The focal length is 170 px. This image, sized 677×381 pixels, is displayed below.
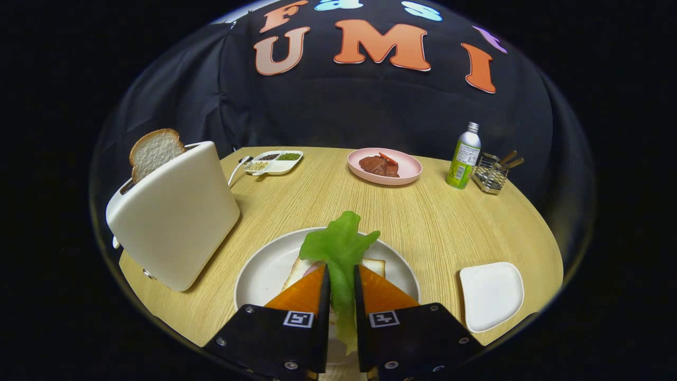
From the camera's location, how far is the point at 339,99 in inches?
24.18

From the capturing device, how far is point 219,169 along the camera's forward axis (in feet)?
0.682

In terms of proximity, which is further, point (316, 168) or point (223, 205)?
point (316, 168)

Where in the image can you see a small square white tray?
[490,295]

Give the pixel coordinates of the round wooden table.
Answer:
[449,222]

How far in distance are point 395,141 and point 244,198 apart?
2.012ft

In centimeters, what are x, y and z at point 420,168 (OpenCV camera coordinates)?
(21.6, -9.4, 44.5)

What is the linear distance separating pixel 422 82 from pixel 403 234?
65.0 centimetres

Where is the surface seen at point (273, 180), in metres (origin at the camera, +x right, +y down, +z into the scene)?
(-0.181, -0.052, 0.426)

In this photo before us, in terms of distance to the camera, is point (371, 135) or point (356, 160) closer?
point (356, 160)

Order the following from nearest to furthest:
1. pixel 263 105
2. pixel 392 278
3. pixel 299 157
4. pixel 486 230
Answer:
pixel 392 278
pixel 486 230
pixel 299 157
pixel 263 105

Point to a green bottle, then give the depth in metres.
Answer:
(463, 156), 0.353 metres

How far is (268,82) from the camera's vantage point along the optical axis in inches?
24.12

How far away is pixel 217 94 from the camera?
0.607m

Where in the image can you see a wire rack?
(492, 172)

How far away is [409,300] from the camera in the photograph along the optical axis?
81mm

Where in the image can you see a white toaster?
(174, 217)

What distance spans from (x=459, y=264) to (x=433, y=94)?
2.208ft

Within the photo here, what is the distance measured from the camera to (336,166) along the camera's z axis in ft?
1.651

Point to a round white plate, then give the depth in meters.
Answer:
(264, 270), 0.185 meters

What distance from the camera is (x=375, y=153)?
1.798 ft

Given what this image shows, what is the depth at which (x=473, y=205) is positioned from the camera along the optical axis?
34.1 cm

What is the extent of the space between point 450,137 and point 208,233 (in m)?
0.836
